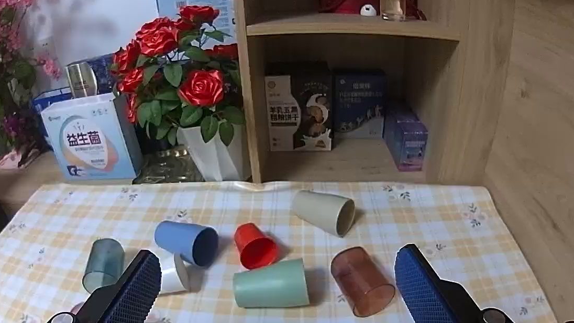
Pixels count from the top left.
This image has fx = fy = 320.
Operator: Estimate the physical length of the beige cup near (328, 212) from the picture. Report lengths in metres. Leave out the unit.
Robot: 0.122
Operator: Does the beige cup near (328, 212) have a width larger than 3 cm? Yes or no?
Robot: yes
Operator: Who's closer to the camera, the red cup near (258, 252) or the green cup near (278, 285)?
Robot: green cup
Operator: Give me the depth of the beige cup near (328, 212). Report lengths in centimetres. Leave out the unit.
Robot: 56.5
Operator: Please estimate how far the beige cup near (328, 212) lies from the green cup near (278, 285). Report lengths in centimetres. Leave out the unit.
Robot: 18.0
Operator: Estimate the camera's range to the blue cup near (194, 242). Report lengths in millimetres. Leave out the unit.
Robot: 504
